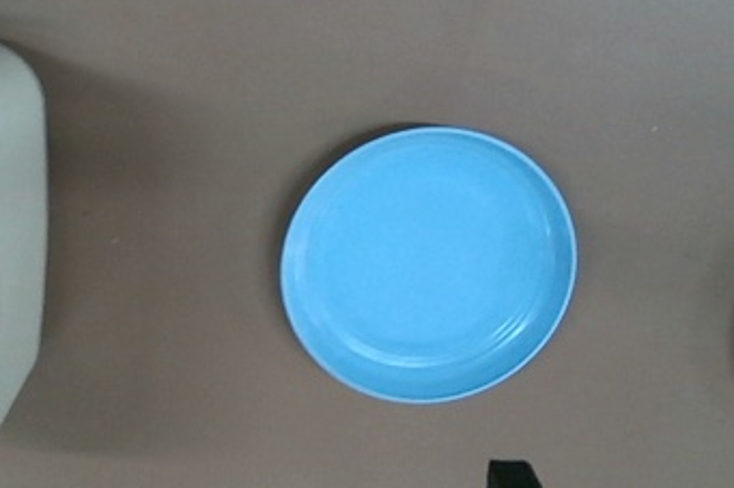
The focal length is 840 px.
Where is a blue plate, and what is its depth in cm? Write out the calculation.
Position in the image: (429, 246)
Opposite edges: (283, 264), (575, 264)
Size in the image = 575 - 283 = 292 px
Physical size ≈ 19.8 cm
Distance = focal length × physical size / size in the image = 840 × 19.8 / 292 = 57.0 cm
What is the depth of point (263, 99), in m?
0.55
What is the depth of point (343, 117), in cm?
55.2
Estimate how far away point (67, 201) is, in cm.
55.9
